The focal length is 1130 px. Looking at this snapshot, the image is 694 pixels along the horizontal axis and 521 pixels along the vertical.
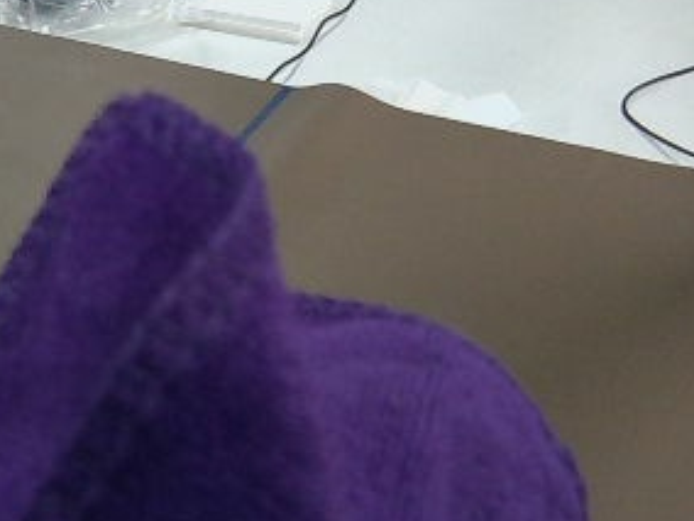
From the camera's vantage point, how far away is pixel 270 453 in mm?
127

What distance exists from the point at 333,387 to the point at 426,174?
1.996ft

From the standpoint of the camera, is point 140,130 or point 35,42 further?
point 35,42

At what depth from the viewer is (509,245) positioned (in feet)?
2.284

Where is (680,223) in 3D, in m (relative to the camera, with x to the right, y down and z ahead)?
(0.194, -0.022, 0.691)

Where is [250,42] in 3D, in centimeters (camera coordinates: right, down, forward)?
(-9.4, -21.4, 110.0)

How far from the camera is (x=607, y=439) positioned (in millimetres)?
587

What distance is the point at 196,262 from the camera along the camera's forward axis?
0.410 ft

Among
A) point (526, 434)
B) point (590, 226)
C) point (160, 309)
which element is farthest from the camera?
point (590, 226)

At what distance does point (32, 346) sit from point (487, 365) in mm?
71

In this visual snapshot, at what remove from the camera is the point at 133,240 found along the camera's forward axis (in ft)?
0.424

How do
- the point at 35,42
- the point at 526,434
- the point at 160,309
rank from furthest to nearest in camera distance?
the point at 35,42 → the point at 526,434 → the point at 160,309

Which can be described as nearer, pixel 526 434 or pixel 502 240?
pixel 526 434

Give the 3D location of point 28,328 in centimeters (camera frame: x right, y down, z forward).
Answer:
(-3.7, 0.8, 12.9)

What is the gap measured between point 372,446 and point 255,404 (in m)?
0.029

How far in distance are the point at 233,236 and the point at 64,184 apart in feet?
0.072

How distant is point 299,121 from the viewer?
0.820 metres

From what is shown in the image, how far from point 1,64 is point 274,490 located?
0.887m

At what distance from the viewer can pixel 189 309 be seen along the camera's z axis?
0.124 meters

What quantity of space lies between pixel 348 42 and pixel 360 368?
947mm

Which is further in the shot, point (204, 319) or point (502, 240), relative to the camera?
point (502, 240)

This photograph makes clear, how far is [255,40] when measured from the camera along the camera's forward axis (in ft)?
3.621

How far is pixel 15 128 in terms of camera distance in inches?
34.13
